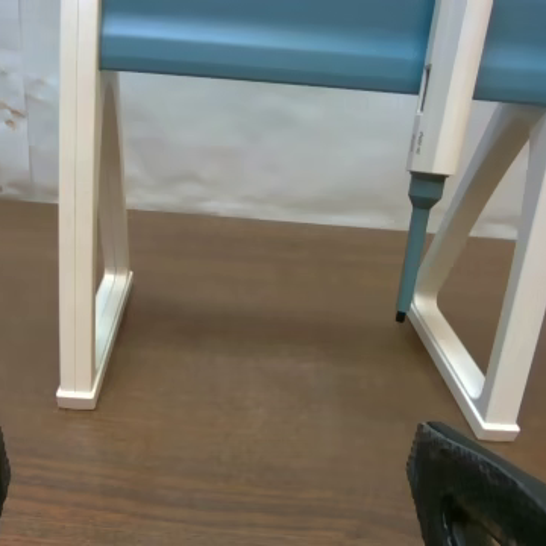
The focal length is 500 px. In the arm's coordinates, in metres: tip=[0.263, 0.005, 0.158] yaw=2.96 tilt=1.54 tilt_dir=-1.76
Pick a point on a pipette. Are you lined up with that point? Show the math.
Pipette: pixel (439, 137)
Going straight down, the gripper lands: below the picture
Gap right in the picture ≈ 0.118 m
Gap up in the picture ≈ 0.197 m
Picture right, in the arm's axes = (cos(yaw), sin(yaw)) = (cos(2.96), sin(2.96)) = (-0.984, 0.181)
Picture up, in the arm's axes = (-sin(yaw), cos(yaw)) = (-0.181, -0.984)
Move = gap right · picture right + gap up · picture up = 0.118 · (-0.984, 0.181) + 0.197 · (-0.181, -0.984) = (-0.152, -0.172) m
Goal = tip + move = (0.263, 0.005) + (-0.152, -0.172) = (0.111, -0.167) m
Length of the move = √((-0.152)² + (-0.172)²) = 0.230 m
Lined up (within 0.02 m)? 0.230 ≥ 0.02, so no
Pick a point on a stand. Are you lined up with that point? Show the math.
Stand: pixel (257, 38)
Going straight down, the gripper lands: below the picture
Gap right in the picture ≈ 0.019 m
Gap up in the picture ≈ 0.233 m
Picture right, in the arm's axes = (cos(yaw), sin(yaw)) = (cos(2.96), sin(2.96)) = (-0.984, 0.181)
Picture up, in the arm's axes = (-sin(yaw), cos(yaw)) = (-0.181, -0.984)
Move = gap right · picture right + gap up · picture up = 0.019 · (-0.984, 0.181) + 0.233 · (-0.181, -0.984) = (-0.061, -0.226) m
Goal = tip + move = (0.263, 0.005) + (-0.061, -0.226) = (0.202, -0.221) m
Length of the move = √((-0.061)² + (-0.226)²) = 0.234 m
Lined up (within 0.02 m)? 0.234 ≥ 0.02, so no
